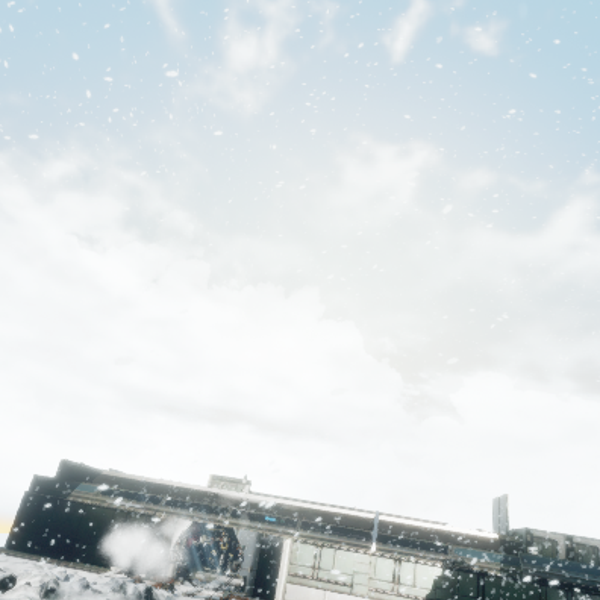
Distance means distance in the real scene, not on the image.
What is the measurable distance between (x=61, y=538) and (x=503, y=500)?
78.6 ft

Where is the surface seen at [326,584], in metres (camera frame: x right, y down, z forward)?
(1.21, 13.07, 20.90)

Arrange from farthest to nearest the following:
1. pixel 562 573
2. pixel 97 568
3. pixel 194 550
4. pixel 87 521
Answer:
pixel 194 550, pixel 87 521, pixel 97 568, pixel 562 573

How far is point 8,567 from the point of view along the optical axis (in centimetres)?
1998

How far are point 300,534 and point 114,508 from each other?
31.1 ft

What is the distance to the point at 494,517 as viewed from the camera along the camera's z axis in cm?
2881

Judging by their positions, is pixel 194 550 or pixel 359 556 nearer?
pixel 359 556

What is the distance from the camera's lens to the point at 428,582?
66.8 ft

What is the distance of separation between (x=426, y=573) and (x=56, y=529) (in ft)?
59.3

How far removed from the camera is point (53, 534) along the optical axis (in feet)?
77.5

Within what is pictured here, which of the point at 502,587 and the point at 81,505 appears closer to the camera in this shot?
the point at 502,587

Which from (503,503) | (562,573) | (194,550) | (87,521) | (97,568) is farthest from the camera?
(194,550)

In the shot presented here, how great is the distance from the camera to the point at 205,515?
23565 mm

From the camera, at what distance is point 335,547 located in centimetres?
2155

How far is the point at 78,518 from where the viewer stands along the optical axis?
23814 mm

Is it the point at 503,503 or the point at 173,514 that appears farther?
the point at 503,503

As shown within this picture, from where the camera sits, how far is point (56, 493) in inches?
985

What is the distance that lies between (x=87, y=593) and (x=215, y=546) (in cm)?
1163

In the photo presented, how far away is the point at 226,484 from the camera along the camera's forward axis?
1148 inches

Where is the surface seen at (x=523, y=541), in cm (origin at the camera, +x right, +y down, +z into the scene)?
(1091, 1210, 2264)

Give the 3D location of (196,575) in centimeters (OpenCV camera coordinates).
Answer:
(-609, 1659, 2754)

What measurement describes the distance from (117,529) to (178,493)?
365 cm

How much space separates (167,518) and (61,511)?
5.60m
